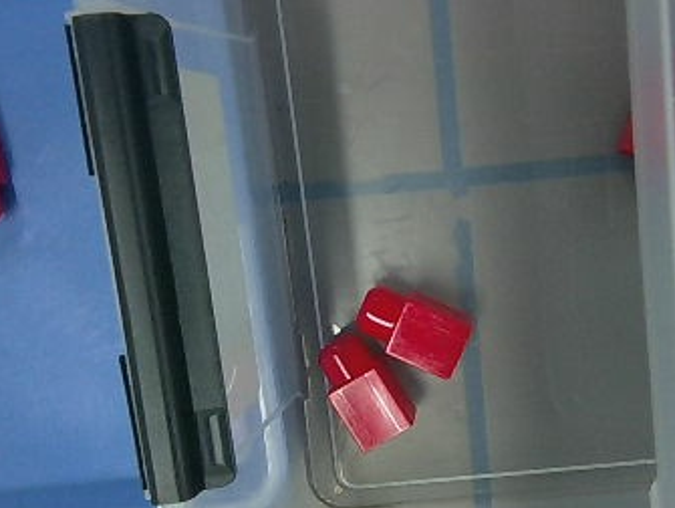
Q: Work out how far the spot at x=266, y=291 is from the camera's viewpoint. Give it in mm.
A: About 489 millimetres.
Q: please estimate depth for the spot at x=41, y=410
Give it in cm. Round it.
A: About 54 centimetres.
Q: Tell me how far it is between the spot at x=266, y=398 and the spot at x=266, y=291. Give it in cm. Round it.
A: About 6 centimetres.
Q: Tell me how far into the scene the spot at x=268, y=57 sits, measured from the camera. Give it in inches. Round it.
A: About 20 inches.
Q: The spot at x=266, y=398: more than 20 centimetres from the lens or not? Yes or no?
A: Yes.
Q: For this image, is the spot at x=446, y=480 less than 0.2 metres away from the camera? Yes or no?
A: No.
